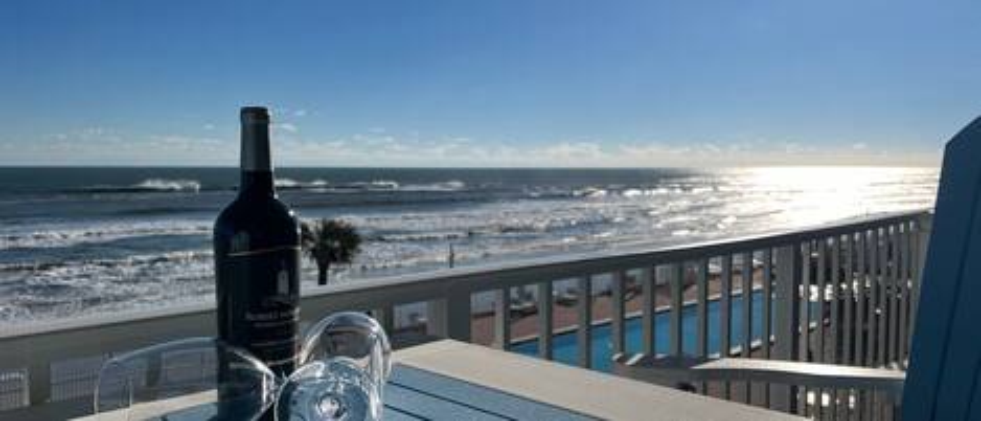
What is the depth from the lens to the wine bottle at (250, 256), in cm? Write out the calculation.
Edge pixels: (257, 106), (257, 357)
Actual size across the line of sight ≈ 22.2 cm
Apparent size = 357 - 106 = 251 px
Focal length ≈ 790 px
Distance from the camera = focal length × actual size / apparent size = 790 × 22.2 / 251 = 69.9 cm
